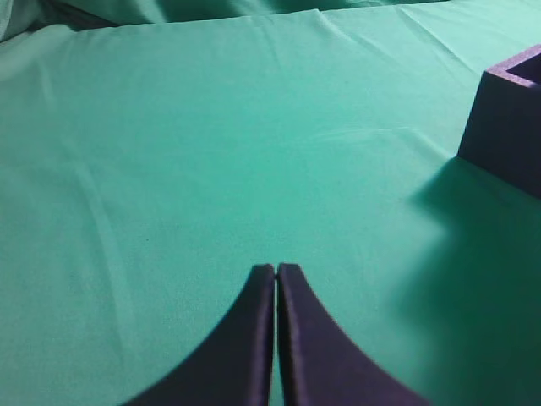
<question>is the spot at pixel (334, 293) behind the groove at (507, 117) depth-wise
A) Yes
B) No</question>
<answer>B) No</answer>
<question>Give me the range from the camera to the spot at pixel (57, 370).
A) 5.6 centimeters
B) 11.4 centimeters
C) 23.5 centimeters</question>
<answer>C) 23.5 centimeters</answer>
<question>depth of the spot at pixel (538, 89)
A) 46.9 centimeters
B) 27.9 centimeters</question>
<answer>B) 27.9 centimeters</answer>
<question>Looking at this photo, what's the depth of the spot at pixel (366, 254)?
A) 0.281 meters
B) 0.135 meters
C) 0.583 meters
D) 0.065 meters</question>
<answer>A) 0.281 meters</answer>
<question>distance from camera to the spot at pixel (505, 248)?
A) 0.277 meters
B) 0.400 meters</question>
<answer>A) 0.277 meters</answer>
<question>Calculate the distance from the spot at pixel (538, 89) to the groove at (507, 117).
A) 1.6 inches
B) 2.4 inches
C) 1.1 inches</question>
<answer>C) 1.1 inches</answer>
